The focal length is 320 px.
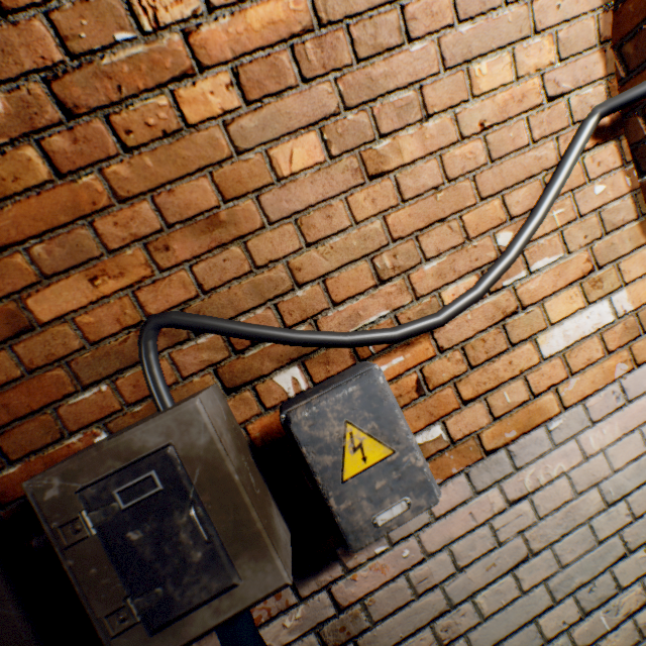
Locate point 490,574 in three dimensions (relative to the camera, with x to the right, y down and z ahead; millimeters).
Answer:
(536, 808, 1036)

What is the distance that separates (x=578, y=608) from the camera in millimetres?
1076

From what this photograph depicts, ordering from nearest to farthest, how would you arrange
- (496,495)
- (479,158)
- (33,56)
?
(33,56)
(479,158)
(496,495)

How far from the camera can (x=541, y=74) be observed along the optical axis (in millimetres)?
976

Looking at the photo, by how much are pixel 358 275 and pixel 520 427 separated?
28.8 inches

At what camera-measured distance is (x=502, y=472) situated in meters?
1.04

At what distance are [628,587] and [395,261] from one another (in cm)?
137

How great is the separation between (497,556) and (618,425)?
0.61 m

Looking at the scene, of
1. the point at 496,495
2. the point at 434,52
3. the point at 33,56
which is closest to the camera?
the point at 33,56

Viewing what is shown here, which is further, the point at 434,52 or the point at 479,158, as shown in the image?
the point at 479,158

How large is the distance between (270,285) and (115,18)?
649 mm

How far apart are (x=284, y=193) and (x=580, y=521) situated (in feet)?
4.65

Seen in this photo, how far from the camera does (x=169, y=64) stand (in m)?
0.73

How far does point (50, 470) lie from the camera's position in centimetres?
66

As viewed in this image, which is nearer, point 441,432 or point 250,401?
point 250,401

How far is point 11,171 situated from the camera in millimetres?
718

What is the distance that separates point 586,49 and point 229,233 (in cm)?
123

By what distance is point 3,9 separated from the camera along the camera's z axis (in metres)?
0.63

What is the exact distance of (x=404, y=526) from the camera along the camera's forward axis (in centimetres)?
100

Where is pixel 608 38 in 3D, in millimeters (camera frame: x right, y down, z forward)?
(885, -882, 1003)

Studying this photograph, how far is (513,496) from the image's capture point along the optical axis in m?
1.05

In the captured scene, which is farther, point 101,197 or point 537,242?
point 537,242

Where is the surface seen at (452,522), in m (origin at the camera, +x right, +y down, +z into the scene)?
(0.41, 0.63, 1.02)
